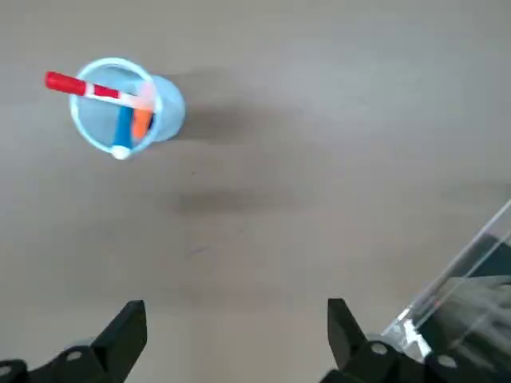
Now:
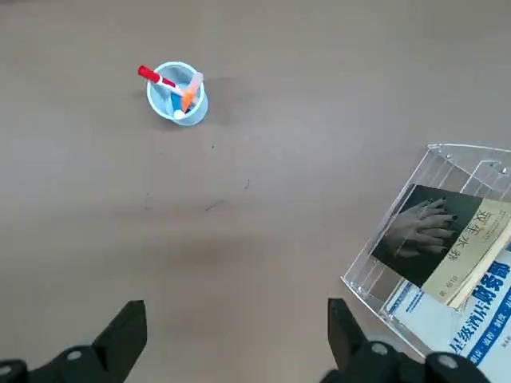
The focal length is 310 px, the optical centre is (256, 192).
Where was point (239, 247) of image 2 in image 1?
[231, 303]
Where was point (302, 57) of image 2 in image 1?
[332, 33]
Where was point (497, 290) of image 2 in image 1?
out of view
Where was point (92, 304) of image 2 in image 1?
[56, 353]
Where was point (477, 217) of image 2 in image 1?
out of view
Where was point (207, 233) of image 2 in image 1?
[189, 284]
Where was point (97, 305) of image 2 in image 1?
hidden
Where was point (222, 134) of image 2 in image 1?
[206, 154]
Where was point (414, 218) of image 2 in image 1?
[489, 298]
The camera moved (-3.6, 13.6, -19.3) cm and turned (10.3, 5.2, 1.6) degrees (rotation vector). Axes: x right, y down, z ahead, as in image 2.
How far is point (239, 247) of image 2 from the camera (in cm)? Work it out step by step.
Same point in image 1: (231, 303)
Lens distortion: small
Corrected for the turn = (231, 303) rotated by (-10.3, -5.2, -1.6) degrees = (203, 374)
Disparity in y = 374 − 247 = 127 px
Pixels from centre = 374 − 192 = 182 px
Depth = (focal length × move down − pixels from centre × move ahead) ÷ disparity = (310 × 13.6 − 182 × (-19.3)) ÷ 127 = (4216 − (-3512.6)) ÷ 127 = 7728.6 ÷ 127 = 60.9 cm
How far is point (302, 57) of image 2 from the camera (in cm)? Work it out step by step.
Same point in image 1: (332, 33)
Lens distortion: small
Corrected for the turn = (332, 33) rotated by (-10.3, -5.2, -1.6) degrees = (295, 99)
Disparity in y = 99 − 57 = 42 px
Pixels from centre = 99 − 192 = -93 px
Depth = (focal length × move down − pixels from centre × move ahead) ÷ disparity = (310 × 13.6 − (-93) × (-19.3)) ÷ 42 = (4216 − 1794.9) ÷ 42 = 2421.1 ÷ 42 = 57.6 cm
